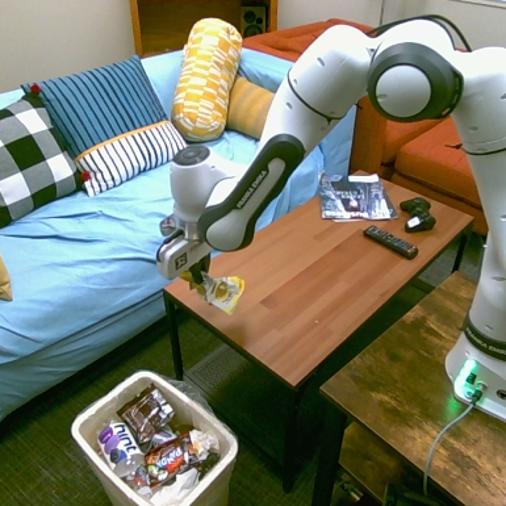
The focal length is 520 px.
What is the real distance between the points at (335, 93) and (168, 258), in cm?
44.3
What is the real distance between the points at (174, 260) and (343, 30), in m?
0.520
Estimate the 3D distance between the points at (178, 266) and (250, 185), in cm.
28.0
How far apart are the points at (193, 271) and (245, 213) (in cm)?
28.5
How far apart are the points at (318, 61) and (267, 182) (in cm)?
19.8
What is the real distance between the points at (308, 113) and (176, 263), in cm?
40.7
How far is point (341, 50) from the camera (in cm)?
73.4
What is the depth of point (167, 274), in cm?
100.8
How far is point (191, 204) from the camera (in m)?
0.943
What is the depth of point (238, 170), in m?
0.942
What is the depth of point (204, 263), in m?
1.111
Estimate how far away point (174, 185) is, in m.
0.925
